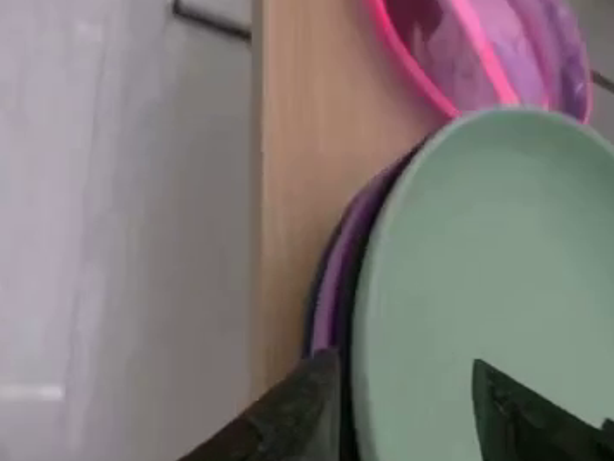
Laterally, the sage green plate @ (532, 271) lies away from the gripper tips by 6 cm right.
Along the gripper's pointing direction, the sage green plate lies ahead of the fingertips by 11 cm.
